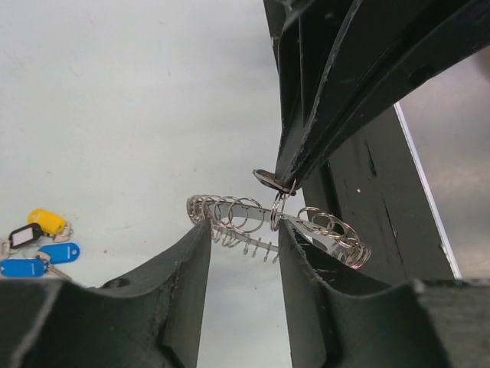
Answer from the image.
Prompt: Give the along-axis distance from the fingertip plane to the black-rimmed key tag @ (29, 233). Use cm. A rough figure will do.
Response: roughly 10 cm

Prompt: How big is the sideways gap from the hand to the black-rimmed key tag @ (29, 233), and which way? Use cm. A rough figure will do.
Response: left: 25 cm

